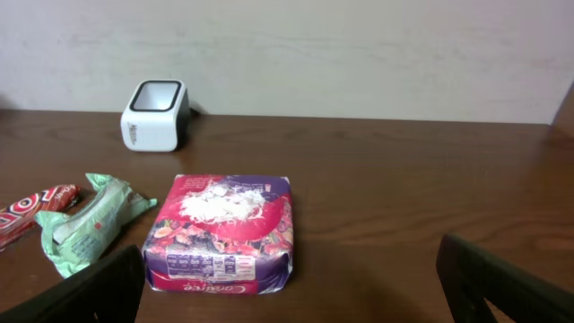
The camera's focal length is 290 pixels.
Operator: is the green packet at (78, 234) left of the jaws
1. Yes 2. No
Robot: 1
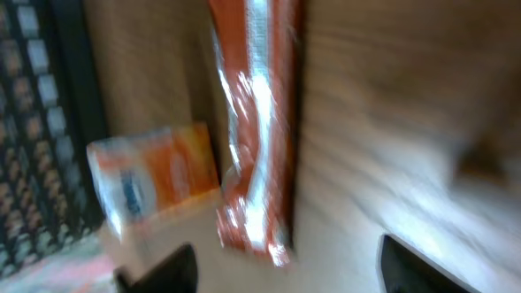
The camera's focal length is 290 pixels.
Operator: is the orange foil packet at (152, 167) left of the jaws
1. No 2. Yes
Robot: 2
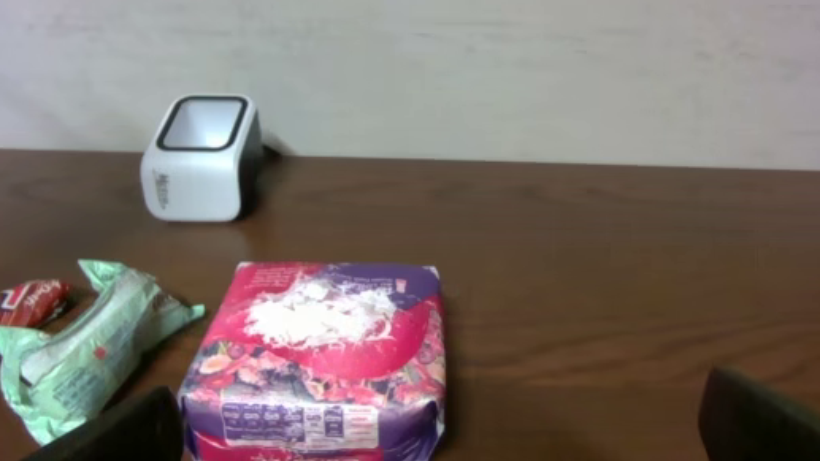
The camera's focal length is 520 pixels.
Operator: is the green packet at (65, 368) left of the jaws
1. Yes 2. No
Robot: 1
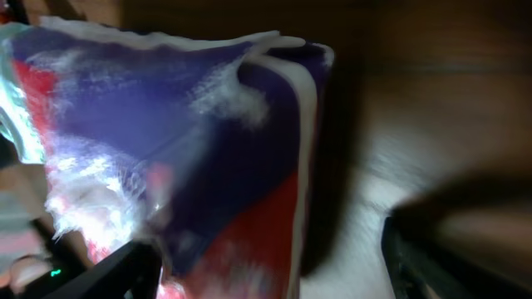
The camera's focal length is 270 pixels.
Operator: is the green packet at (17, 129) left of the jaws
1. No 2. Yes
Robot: 2
